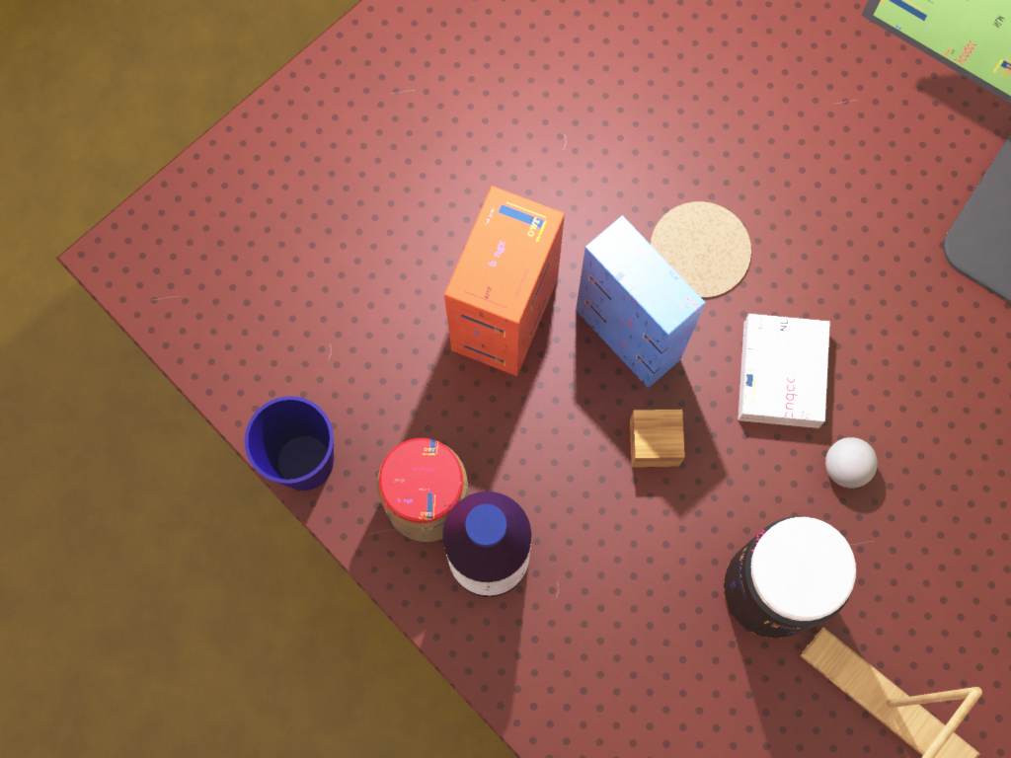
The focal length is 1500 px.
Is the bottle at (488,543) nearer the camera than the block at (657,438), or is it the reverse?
the bottle
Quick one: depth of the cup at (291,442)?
1.29 m
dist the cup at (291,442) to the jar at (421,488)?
0.17 m
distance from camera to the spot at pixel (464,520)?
1.12 m
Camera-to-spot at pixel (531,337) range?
1.30 m
